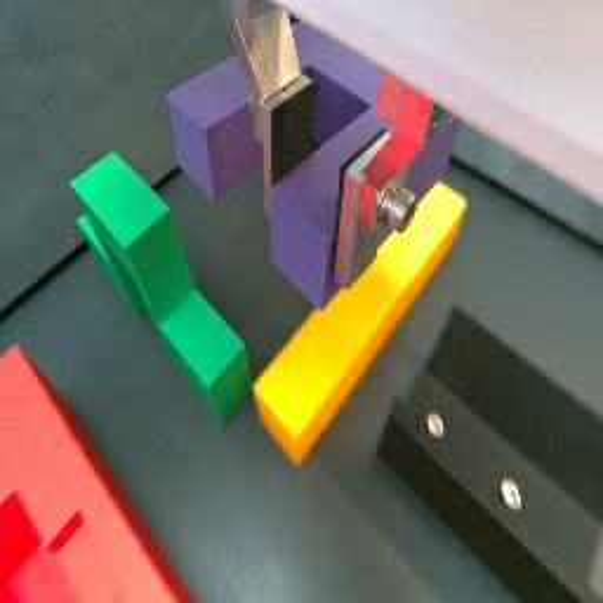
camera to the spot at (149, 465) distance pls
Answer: 24.3 centimetres
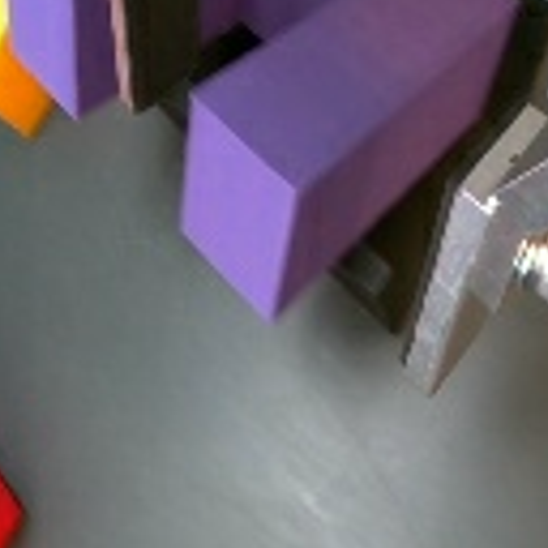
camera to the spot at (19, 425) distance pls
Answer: 24.9 centimetres
